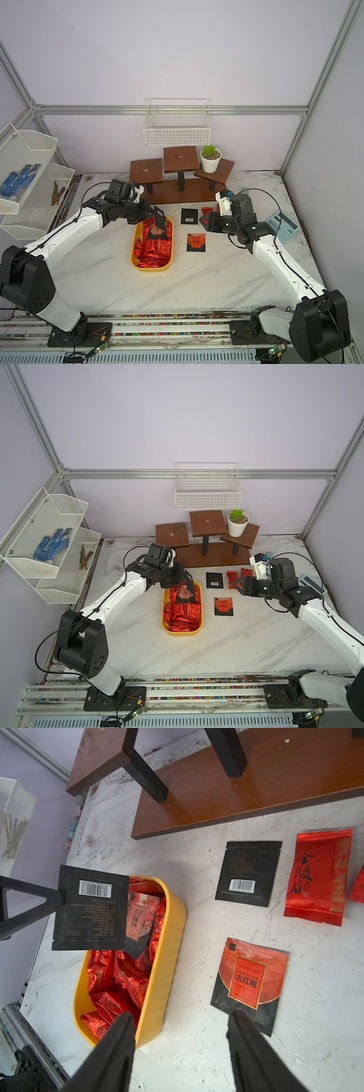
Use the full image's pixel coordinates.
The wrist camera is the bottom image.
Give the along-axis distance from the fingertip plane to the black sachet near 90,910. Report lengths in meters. 0.147 meters
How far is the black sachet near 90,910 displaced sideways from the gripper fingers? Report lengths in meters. 0.105 meters to the left
